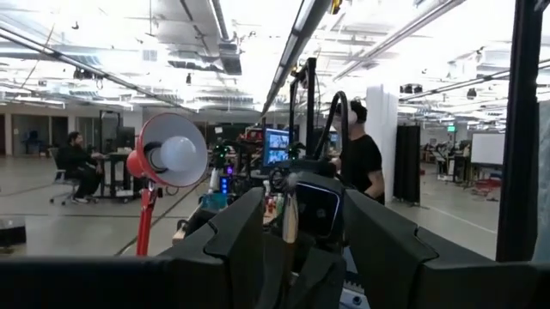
The estimated depth of the point at (416, 52) from the camera is 4.4 meters.
The distance from the camera to the point at (309, 71) is 1.7 meters.
From the camera's viewpoint, the farther of the point at (93, 132) and the point at (516, 45) is the point at (93, 132).
